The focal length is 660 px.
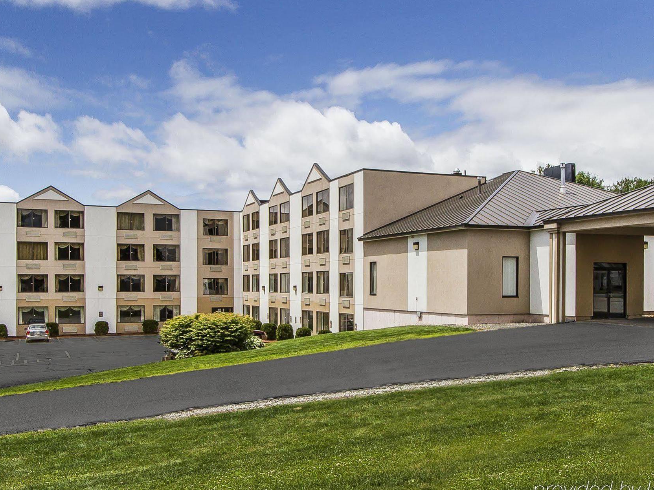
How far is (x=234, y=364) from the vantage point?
19958 millimetres

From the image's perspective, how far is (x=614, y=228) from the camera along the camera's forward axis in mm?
23088

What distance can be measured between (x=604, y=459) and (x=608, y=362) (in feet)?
27.1

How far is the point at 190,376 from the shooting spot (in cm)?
1821

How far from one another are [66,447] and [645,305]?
978 inches

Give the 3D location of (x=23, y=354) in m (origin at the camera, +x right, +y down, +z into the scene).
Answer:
(-18.95, 6.87, 41.74)

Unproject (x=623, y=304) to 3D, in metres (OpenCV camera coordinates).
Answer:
(12.27, 2.48, 26.76)

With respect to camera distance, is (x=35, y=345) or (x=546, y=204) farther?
(x=35, y=345)

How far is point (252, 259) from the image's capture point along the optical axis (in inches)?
2311

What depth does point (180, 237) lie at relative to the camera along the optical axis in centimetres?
6139

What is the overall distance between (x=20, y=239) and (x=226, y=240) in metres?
17.6

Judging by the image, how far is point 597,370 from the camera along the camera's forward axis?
14.1 meters

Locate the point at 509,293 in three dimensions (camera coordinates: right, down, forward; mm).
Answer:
(7602, 2017, 27030)

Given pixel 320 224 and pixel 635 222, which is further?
pixel 320 224

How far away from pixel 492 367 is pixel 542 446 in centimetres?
719

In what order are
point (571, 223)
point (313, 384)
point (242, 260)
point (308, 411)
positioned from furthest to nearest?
point (242, 260)
point (571, 223)
point (313, 384)
point (308, 411)

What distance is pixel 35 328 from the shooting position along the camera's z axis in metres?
52.1

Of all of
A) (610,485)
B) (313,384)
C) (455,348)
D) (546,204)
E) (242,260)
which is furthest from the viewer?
(242,260)

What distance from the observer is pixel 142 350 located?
4349 cm

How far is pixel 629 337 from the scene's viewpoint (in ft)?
62.2

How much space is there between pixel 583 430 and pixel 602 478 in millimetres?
2342

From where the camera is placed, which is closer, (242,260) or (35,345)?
(35,345)

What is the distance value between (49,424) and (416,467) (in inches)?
338
